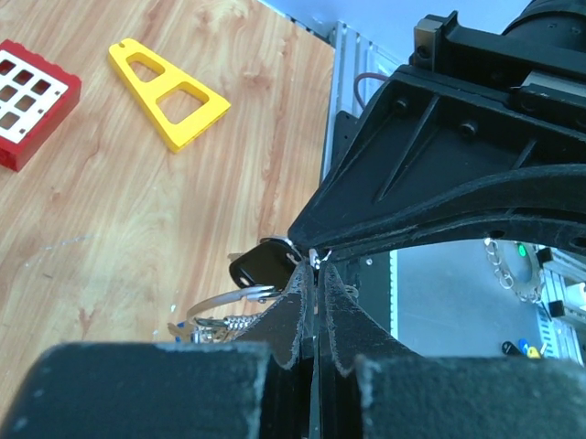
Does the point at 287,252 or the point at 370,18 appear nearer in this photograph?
the point at 287,252

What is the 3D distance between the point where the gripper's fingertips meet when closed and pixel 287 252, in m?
0.015

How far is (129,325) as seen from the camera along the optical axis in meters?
0.349

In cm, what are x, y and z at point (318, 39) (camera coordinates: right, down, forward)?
(4.2, -29.3, 64.4)

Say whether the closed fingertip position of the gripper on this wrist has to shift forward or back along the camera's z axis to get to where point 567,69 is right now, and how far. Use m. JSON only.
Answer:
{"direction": "back", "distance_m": 0.024}

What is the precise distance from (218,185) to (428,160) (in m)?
0.324

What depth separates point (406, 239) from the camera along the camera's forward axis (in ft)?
0.494

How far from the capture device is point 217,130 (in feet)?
1.552

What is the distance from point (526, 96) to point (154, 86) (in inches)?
15.56

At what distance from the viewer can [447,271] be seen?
0.587 metres

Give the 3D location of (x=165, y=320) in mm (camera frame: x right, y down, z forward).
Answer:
(-115, 92, 365)

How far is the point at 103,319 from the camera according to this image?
0.340m

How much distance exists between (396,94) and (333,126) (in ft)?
1.406

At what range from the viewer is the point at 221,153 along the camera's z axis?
1.522 ft

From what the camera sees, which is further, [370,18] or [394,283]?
[370,18]

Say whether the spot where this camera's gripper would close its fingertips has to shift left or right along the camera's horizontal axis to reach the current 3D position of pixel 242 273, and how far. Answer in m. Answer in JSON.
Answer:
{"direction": "left", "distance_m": 0.030}

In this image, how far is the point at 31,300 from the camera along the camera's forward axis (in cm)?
32.2

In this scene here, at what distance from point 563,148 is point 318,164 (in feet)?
1.364

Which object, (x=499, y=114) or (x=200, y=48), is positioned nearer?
(x=499, y=114)

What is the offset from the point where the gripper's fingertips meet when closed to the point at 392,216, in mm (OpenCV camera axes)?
(28, -20, -6)

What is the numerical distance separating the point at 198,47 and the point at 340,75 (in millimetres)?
234

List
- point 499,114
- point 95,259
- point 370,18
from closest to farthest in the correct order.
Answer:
point 499,114 → point 95,259 → point 370,18

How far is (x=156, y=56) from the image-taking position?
0.453 meters

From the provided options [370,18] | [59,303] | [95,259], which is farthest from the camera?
[370,18]

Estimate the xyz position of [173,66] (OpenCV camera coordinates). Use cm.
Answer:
(-13.4, -17.3, 45.8)

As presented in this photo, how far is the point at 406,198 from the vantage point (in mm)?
146
